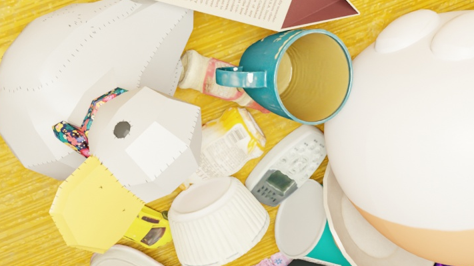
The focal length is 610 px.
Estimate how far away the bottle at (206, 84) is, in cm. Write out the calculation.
Edges: (177, 84), (269, 111)
Actual span across the line of sight ≈ 9.9 cm
Span in pixels = √((269 - 177)² + (111 - 84)²) = 96 px
Depth = focal length × actual span / span in pixels = 610 × 9.9 / 96 = 62.9 cm
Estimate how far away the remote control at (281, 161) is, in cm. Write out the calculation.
Edges: (254, 196), (322, 132)
Actual span across the line of sight ≈ 11.2 cm
Span in pixels = √((322 - 254)² + (196 - 132)²) = 93 px
Depth = focal length × actual span / span in pixels = 610 × 11.2 / 93 = 73.5 cm
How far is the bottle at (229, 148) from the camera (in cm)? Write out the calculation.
Edges: (182, 187), (263, 133)
Actual span across the line of sight ≈ 10.6 cm
Span in pixels = √((263 - 182)² + (187 - 133)²) = 97 px
Depth = focal length × actual span / span in pixels = 610 × 10.6 / 97 = 66.7 cm
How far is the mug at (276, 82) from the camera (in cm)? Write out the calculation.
Edges: (215, 77), (352, 77)
Actual span across the line of sight ≈ 12.9 cm
Span in pixels = 352 - 215 = 137 px
Depth = focal length × actual span / span in pixels = 610 × 12.9 / 137 = 57.4 cm
